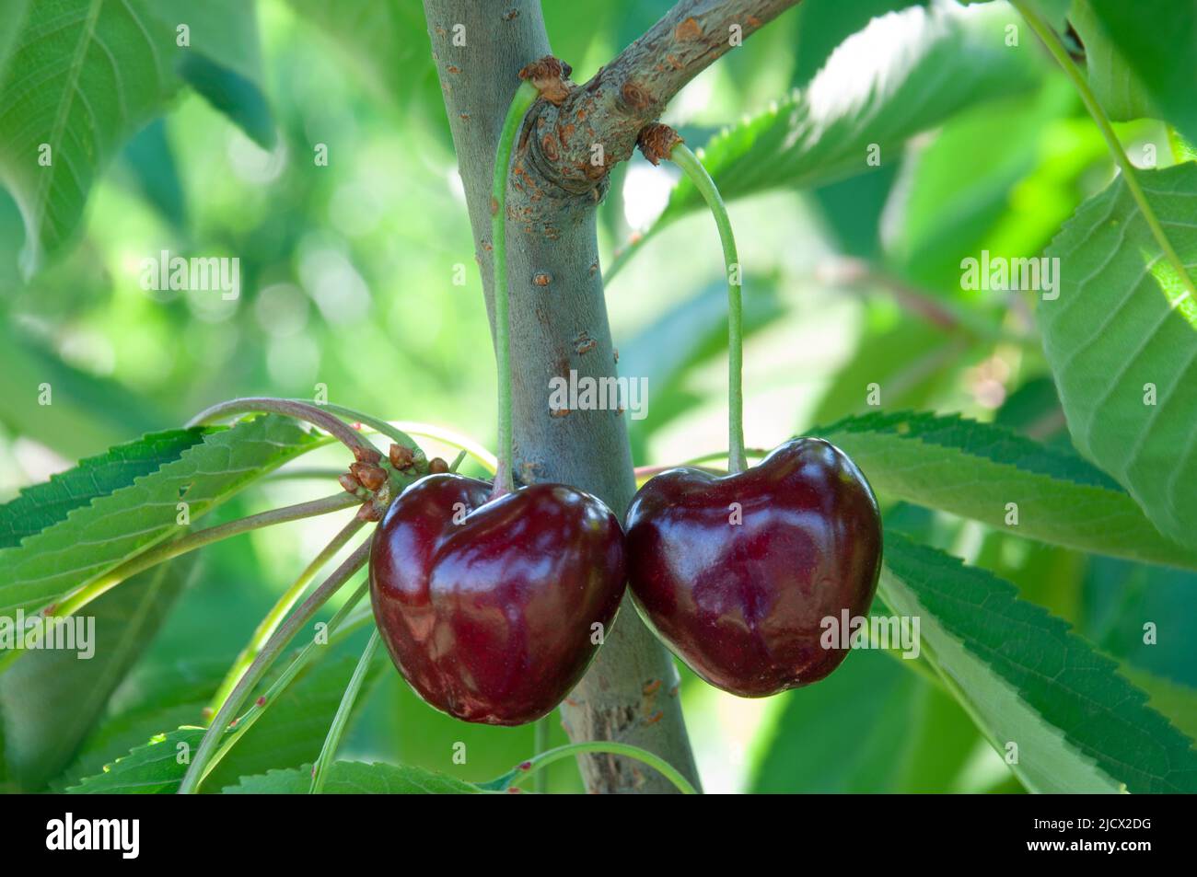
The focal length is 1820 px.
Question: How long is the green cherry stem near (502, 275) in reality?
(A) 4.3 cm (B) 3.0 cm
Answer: A

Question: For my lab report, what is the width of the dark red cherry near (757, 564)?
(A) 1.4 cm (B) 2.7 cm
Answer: B

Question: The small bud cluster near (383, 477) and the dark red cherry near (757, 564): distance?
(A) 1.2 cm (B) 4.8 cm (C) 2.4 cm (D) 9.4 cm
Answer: B

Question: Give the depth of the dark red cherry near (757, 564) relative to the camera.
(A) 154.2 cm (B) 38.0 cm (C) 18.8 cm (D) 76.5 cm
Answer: C

